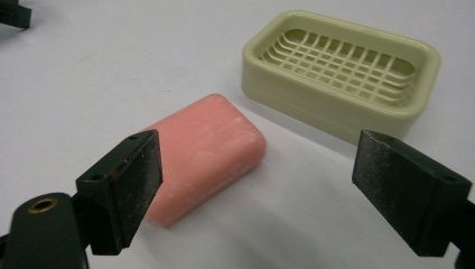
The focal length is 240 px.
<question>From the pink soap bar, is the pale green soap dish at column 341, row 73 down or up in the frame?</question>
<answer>up</answer>
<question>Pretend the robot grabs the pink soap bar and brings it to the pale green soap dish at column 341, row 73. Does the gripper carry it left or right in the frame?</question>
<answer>right</answer>
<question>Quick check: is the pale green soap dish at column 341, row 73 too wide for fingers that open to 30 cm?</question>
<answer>nope</answer>
